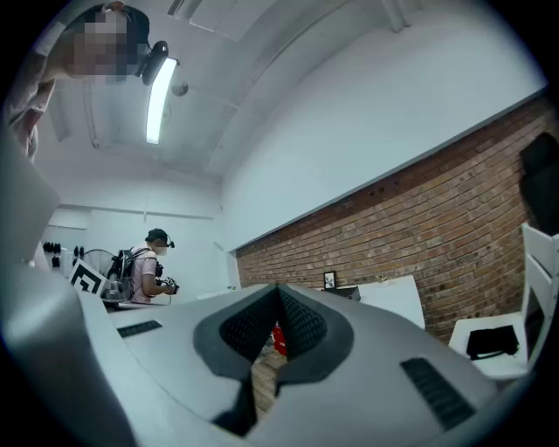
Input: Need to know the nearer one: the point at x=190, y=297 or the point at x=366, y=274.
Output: the point at x=366, y=274
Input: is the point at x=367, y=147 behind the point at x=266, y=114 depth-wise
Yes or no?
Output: no
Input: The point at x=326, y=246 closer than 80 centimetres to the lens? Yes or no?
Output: no
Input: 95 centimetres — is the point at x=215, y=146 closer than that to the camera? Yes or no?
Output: no
